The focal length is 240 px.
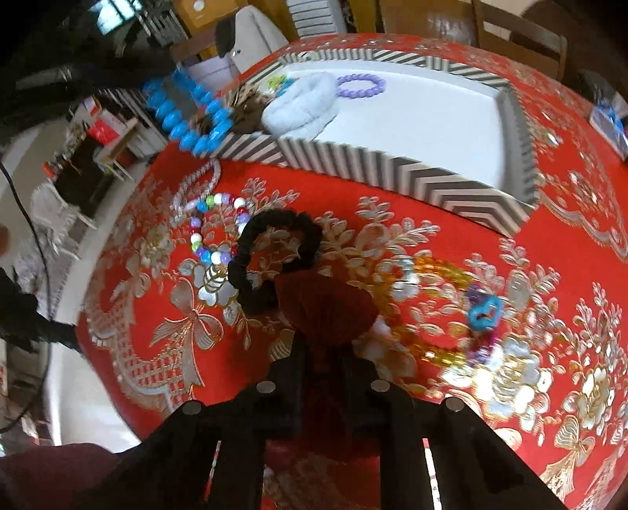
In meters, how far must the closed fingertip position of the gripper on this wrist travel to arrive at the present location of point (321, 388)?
0.032

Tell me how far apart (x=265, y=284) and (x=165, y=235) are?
13.7cm

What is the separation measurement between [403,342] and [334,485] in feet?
0.309

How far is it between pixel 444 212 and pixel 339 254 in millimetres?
78

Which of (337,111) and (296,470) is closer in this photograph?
(296,470)

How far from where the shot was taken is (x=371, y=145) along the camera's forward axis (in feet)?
0.578

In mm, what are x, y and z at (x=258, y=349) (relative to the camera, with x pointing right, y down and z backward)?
(-36, 44, -141)

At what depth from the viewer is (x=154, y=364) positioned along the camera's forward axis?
15.5 centimetres

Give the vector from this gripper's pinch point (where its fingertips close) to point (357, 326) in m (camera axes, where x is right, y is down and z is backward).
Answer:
(0.018, -0.015, 0.021)

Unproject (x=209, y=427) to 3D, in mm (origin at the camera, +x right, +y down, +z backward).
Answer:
(-34, 47, -61)

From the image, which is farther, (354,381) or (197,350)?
(197,350)

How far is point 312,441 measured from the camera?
0.296 ft

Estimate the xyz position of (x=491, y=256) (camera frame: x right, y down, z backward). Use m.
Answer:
(0.112, -0.014, -0.125)

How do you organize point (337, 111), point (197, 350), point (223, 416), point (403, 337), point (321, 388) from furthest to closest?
point (337, 111) > point (197, 350) > point (403, 337) > point (321, 388) > point (223, 416)

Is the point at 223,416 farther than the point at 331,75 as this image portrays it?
No

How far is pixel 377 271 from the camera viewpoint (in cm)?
14.1

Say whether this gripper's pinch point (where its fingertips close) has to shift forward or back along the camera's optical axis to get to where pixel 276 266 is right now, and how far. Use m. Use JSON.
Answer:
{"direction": "forward", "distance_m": 0.029}

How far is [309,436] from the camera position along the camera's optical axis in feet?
0.300

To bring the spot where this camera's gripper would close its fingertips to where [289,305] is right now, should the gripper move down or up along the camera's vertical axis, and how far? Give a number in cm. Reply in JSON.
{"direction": "up", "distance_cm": 2.3}

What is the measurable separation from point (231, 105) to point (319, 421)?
30.6cm

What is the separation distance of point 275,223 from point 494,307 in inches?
5.69

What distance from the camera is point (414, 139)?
169mm

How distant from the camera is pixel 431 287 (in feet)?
0.424

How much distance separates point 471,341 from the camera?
0.112 meters

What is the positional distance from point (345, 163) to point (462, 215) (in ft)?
0.283

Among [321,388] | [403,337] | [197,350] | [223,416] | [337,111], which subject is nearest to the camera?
[223,416]

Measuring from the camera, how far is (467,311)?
118 mm
